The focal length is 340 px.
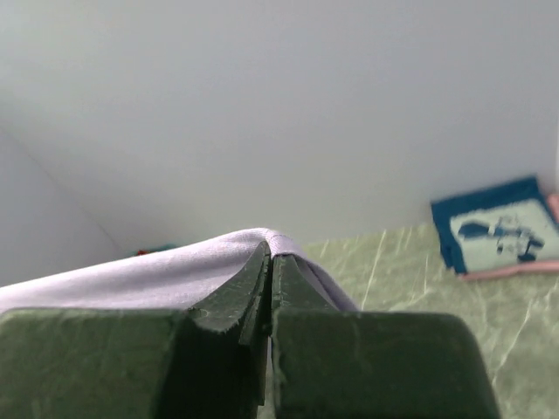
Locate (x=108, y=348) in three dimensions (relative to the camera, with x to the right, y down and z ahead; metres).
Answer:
(-0.016, 0.013, 0.032)

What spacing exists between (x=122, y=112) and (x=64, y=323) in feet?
2.800

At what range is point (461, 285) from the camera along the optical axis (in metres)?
0.670

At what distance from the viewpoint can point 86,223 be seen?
1030 mm

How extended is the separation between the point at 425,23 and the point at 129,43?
553mm

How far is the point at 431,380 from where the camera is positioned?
30mm

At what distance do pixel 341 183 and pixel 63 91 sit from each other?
668 millimetres

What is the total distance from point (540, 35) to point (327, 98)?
1.180 feet

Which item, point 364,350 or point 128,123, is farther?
point 128,123

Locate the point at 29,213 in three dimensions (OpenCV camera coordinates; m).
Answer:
(-0.670, 0.014, 0.884)

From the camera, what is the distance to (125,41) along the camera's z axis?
67.2cm

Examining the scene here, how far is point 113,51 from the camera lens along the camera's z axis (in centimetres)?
68.9

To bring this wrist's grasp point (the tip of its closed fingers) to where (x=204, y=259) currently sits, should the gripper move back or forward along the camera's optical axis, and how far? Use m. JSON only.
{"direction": "forward", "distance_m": 0.037}

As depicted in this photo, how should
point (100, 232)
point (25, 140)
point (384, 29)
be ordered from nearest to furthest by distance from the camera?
point (384, 29) < point (25, 140) < point (100, 232)

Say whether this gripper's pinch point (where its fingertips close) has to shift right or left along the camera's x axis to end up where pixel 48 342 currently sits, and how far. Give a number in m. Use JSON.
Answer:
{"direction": "left", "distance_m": 0.017}

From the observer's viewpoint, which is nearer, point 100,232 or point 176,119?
point 176,119

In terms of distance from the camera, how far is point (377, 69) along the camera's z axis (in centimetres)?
62.8

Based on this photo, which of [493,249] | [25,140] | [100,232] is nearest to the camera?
[493,249]

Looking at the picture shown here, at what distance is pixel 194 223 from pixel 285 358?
0.980 metres

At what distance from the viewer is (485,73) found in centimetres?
60.2

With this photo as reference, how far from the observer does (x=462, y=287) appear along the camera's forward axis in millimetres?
666

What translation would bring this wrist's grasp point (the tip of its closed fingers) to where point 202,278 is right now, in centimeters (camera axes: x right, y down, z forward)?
(-4.2, 2.2, 4.5)

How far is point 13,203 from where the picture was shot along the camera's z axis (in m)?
0.854

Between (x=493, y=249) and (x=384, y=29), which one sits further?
(x=493, y=249)

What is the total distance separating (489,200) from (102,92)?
34.57 inches

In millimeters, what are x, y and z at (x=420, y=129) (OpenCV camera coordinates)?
(269, -158, 687)

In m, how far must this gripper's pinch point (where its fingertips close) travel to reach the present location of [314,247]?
0.778
